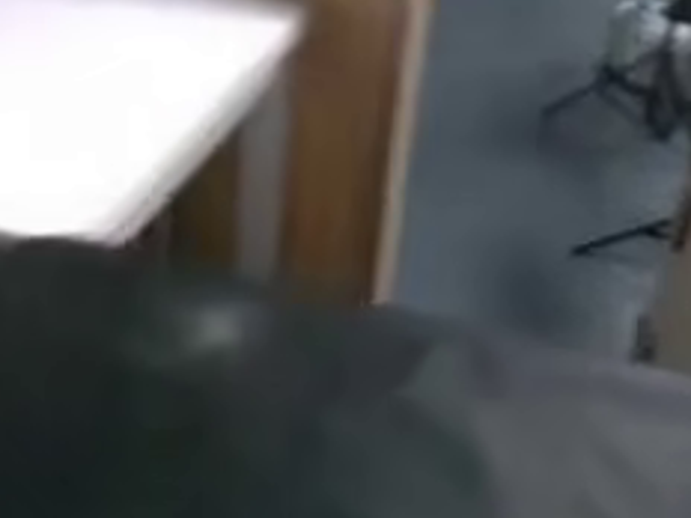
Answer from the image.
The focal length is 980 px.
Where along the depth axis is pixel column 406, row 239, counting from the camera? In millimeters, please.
about 2327 millimeters
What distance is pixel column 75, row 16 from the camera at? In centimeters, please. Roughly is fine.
about 87 centimeters
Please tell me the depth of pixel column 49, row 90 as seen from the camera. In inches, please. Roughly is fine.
about 28 inches
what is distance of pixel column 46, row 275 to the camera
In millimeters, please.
about 493 millimeters
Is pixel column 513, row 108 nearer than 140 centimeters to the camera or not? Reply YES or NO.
NO
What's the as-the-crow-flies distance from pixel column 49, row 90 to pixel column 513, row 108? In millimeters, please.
about 2650 millimeters
